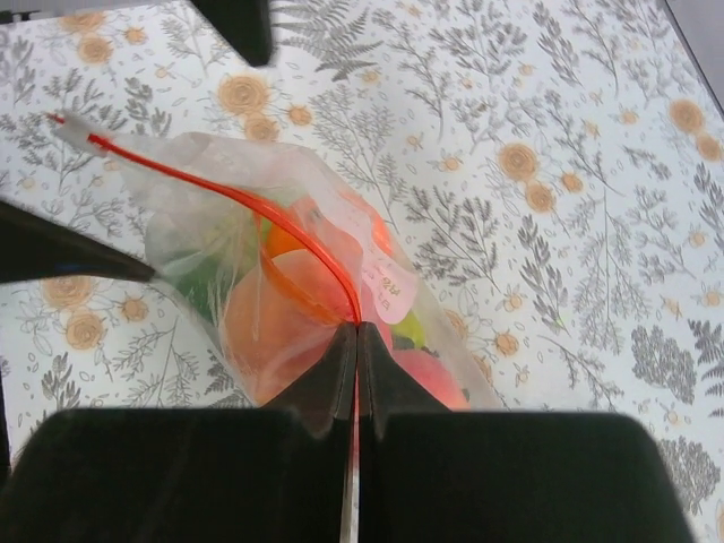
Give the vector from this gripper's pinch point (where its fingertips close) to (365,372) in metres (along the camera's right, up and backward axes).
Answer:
(0.002, -0.002, 0.049)

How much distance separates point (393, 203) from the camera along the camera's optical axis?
39.7cm

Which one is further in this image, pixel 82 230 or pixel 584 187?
pixel 584 187

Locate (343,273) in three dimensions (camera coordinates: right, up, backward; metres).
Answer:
(-0.006, 0.001, -0.143)

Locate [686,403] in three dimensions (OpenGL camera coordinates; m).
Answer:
(0.279, -0.109, -0.379)

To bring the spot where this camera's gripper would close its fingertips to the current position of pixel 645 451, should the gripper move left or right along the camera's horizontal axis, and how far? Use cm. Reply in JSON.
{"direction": "right", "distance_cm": 2.2}

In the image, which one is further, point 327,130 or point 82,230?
point 327,130

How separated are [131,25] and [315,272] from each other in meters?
0.408

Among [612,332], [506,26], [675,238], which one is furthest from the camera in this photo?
[506,26]

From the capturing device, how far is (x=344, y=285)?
141mm

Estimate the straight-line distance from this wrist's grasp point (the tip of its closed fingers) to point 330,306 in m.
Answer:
0.013

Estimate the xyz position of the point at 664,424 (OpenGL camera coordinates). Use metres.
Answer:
(0.256, -0.126, -0.372)

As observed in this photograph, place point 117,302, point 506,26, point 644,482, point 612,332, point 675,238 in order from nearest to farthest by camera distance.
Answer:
point 644,482 < point 117,302 < point 612,332 < point 675,238 < point 506,26

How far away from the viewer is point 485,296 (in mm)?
384

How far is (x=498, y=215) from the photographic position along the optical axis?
40.5cm

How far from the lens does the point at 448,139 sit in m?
0.420

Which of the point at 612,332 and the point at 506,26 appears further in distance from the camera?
the point at 506,26

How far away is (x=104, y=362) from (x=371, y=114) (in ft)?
1.019

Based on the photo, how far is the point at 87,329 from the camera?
13.44 inches

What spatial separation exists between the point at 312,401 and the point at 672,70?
1.888 feet

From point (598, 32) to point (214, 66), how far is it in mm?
406

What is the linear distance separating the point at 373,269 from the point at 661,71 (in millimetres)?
492

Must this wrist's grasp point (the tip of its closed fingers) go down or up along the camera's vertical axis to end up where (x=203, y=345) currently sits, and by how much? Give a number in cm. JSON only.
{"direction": "down", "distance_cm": 3.5}

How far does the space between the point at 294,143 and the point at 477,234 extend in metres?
0.185

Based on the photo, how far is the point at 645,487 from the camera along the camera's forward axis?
3.0cm

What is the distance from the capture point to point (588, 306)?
0.392 meters

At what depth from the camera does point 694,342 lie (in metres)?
0.395
